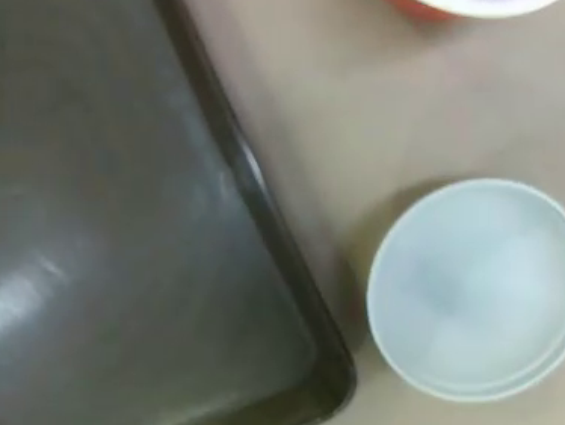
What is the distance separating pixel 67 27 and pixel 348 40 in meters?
0.149

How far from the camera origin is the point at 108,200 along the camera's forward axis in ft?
0.923

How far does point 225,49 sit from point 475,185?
5.91 inches

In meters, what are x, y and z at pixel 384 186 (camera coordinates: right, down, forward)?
(0.055, -0.014, 0.292)

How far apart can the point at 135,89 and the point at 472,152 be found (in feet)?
0.603

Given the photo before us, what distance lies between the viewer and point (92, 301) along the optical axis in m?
0.291

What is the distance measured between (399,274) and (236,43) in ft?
0.498

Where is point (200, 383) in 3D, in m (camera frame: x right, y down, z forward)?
(-0.049, 0.098, 0.306)

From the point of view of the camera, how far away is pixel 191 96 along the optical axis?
0.910ft

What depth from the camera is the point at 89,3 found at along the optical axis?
26.7 centimetres

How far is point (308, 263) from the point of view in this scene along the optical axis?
29.8 cm

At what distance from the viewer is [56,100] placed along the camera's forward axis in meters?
0.271

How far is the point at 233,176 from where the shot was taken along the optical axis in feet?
0.932

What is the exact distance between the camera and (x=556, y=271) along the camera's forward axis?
282 mm

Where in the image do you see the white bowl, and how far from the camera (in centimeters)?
(481, 286), 29.8 centimeters
